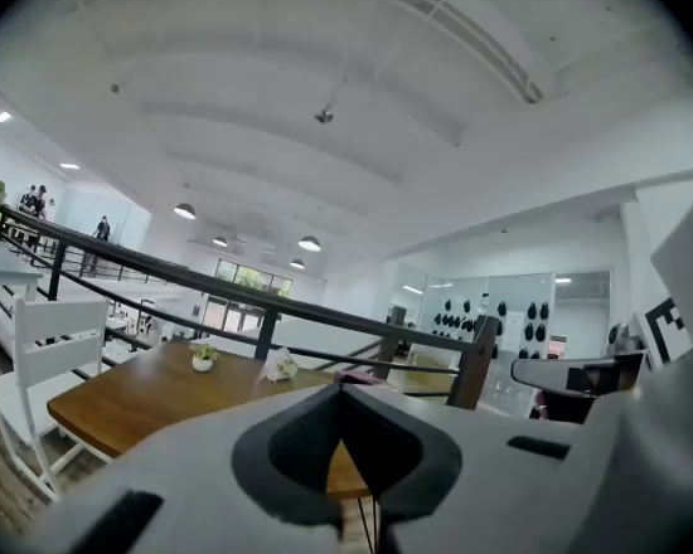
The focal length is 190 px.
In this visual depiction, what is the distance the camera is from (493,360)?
265.7 cm

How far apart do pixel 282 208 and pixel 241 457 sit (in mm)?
5379

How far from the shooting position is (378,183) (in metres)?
3.665

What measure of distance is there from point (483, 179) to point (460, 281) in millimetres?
2672

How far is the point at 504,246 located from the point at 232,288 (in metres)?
4.062

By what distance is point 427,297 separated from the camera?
4232 mm

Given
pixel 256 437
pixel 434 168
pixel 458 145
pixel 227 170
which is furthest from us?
pixel 227 170

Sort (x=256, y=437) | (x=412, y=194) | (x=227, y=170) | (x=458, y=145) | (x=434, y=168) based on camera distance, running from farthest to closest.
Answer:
(x=227, y=170) > (x=412, y=194) > (x=434, y=168) > (x=458, y=145) > (x=256, y=437)

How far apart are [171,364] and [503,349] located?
3958 millimetres

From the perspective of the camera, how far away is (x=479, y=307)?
10.842ft

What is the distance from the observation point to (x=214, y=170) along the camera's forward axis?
352.0cm

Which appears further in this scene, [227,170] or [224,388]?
[227,170]

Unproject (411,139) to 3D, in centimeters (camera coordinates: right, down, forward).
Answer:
(101.7, -214.9, 255.7)

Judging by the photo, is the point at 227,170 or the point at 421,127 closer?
the point at 421,127

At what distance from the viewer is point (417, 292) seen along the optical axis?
4.208 metres

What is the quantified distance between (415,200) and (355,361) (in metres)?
2.822

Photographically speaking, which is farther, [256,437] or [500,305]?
[500,305]

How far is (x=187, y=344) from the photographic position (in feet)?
1.886

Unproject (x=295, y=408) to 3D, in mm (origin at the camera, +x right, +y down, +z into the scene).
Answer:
(-23, 59, 73)

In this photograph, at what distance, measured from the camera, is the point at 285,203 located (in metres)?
4.590

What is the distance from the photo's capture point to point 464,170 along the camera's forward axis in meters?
2.039

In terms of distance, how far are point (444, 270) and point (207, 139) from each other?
5817 mm

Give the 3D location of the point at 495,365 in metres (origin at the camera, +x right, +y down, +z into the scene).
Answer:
(2.567, 1.464, 2.583)
